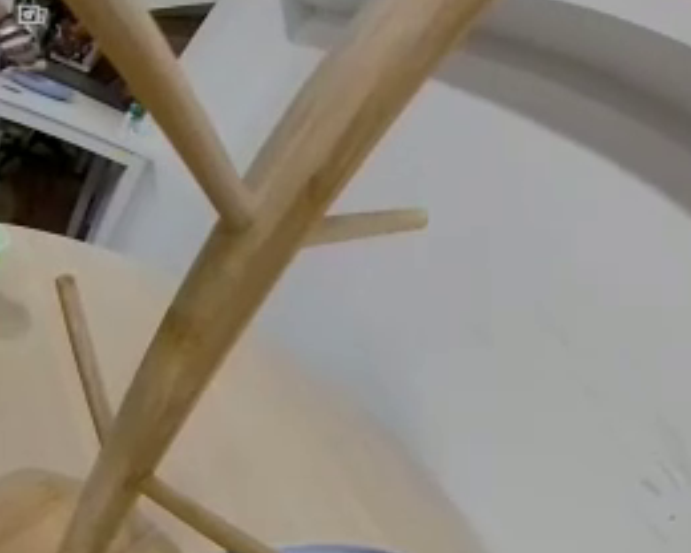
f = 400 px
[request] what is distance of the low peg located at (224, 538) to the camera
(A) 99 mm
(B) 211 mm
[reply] (A)
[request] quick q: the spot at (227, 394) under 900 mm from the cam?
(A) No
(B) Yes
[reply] (B)
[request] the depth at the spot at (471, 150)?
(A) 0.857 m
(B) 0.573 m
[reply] (A)
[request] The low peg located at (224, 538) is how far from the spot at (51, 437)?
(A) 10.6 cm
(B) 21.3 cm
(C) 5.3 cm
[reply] (B)
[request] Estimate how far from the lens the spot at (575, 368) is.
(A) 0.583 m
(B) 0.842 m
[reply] (A)
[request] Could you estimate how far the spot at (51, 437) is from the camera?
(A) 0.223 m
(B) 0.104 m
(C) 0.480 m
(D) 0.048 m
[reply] (A)
